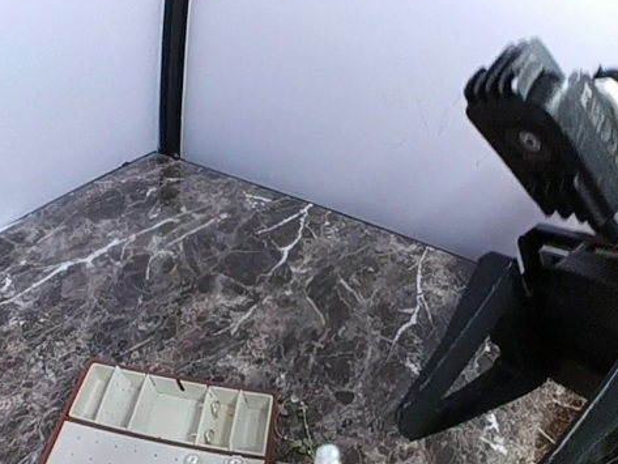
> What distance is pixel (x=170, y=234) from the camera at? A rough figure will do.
Approx. 524 mm
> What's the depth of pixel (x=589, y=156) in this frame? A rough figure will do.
Approx. 99 mm
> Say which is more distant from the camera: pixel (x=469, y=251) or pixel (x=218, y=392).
Pixel (x=469, y=251)
